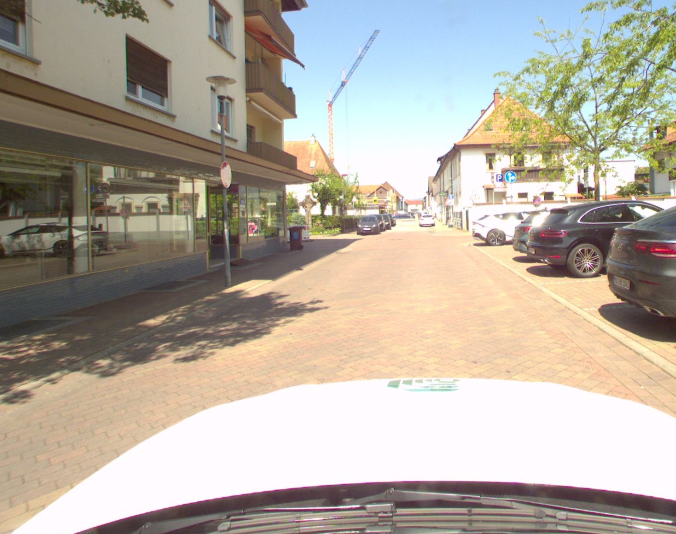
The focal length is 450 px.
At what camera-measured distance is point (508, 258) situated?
13436 mm

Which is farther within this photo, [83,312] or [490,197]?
[490,197]

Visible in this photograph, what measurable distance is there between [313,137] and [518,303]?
6993 centimetres

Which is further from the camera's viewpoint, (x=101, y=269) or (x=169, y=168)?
(x=169, y=168)

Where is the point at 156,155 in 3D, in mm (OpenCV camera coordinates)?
(-4205, -2687, 11373)

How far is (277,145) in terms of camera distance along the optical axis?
2103cm

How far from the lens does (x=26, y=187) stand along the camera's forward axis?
15.1 metres

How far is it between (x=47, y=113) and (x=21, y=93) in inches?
43.0

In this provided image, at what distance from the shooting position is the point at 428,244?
21.5 m

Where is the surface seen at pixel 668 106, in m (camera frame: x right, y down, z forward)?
(13.16, -6.22, 15.15)

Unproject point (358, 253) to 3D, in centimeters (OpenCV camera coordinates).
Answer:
(95, -56, 1834)

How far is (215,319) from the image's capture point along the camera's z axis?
7.74 metres

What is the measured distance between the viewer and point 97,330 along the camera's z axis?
7.21m

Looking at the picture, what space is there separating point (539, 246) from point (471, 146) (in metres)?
25.9

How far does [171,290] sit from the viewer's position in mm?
10723

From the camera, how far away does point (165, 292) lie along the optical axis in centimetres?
1029

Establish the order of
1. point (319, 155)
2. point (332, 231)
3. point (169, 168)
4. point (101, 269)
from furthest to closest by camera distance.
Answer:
point (319, 155) → point (332, 231) → point (169, 168) → point (101, 269)

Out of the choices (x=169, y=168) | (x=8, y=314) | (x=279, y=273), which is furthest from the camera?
(x=279, y=273)

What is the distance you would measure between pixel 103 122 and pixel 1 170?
163 centimetres

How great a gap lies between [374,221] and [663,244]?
3082 cm

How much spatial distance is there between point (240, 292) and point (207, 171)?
5.46 metres

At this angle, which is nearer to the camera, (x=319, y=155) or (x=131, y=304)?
(x=131, y=304)

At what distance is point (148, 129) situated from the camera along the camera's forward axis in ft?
27.2
